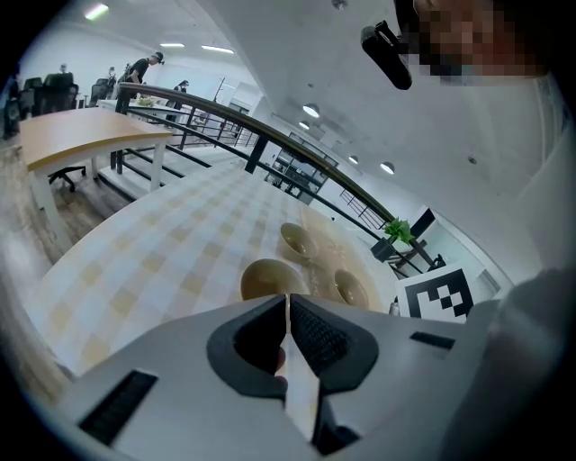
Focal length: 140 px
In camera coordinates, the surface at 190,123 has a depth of 1613 mm.
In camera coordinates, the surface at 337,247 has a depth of 540 mm.
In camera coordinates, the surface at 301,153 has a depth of 777 mm.
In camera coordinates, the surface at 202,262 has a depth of 203 mm.
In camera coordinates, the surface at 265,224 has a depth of 387 mm.
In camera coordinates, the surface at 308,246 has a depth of 367 mm.
